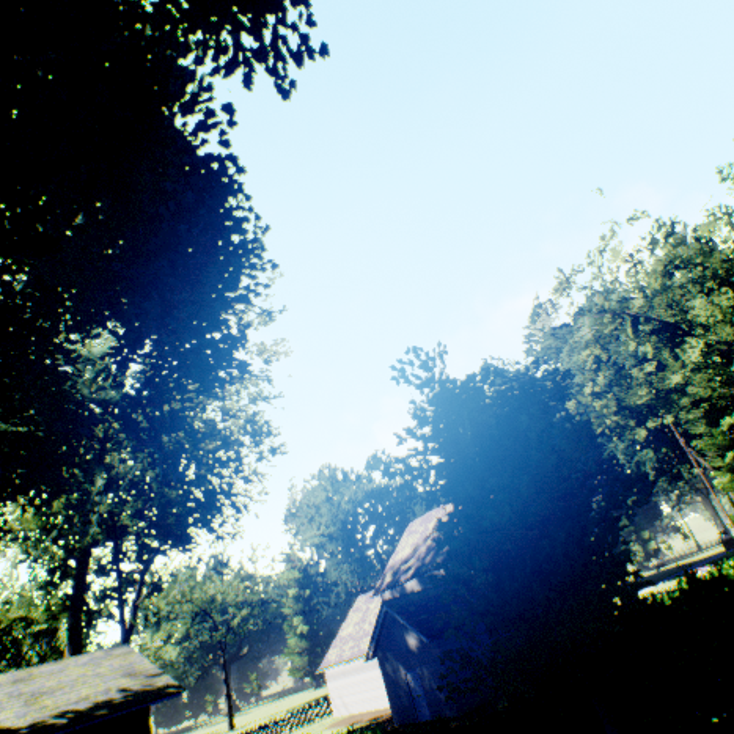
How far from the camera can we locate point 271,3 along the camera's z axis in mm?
7728

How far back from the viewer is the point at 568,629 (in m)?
7.93

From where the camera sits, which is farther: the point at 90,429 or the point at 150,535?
the point at 150,535

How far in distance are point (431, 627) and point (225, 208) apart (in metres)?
21.7

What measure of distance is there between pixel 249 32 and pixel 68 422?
1415 cm

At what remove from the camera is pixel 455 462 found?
10559 mm

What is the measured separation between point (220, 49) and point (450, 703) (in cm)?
2700

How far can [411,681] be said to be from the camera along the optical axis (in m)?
26.2

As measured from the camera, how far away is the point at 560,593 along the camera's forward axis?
826 cm

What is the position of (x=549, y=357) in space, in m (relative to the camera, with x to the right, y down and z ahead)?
(26.66, -1.36, 72.29)

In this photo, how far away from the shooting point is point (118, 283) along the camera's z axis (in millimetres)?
11150

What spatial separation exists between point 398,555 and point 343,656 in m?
9.26

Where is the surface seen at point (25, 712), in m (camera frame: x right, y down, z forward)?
(-9.13, 9.29, 14.03)

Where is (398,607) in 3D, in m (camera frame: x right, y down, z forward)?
(1.72, 12.78, 26.90)

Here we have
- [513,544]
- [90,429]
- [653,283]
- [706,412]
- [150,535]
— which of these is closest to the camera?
[513,544]

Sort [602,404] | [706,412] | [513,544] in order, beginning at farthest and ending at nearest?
[602,404] → [706,412] → [513,544]

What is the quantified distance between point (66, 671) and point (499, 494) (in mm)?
16907

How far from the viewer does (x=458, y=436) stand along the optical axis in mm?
9932

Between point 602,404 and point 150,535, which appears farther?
point 602,404

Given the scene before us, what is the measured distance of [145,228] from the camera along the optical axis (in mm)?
11741

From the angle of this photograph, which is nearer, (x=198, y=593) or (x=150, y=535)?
(x=150, y=535)

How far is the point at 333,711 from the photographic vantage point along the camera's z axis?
1566 inches

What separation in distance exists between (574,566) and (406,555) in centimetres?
3078
